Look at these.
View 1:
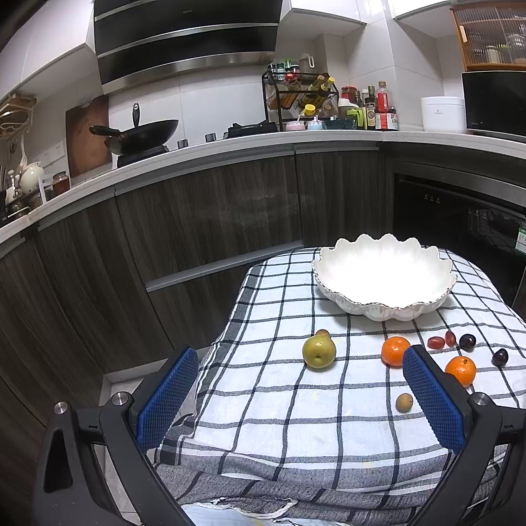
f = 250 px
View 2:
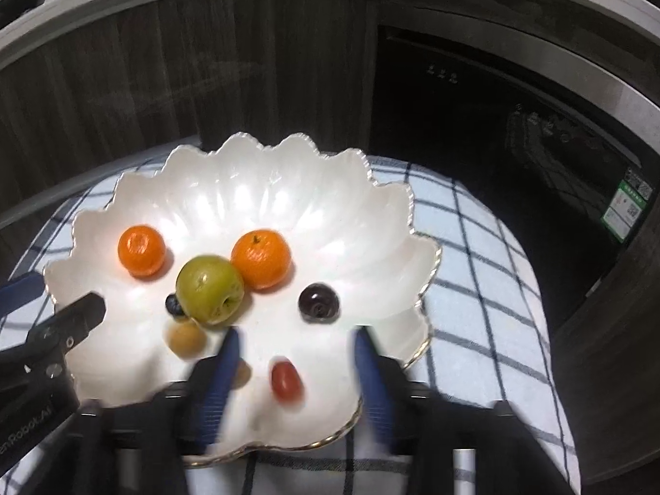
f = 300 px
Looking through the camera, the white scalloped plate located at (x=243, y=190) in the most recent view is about 29.3 centimeters away.
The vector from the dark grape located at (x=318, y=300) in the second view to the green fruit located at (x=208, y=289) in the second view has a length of 7.2 centimeters.
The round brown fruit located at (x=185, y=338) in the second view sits 17.8 centimeters from the camera.
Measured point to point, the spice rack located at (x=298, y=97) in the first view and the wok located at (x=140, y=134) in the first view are 77.5 centimeters apart.
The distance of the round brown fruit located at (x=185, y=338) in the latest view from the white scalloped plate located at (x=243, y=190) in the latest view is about 16.6 centimeters.
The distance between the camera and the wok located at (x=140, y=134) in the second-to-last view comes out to 64.3 centimeters.
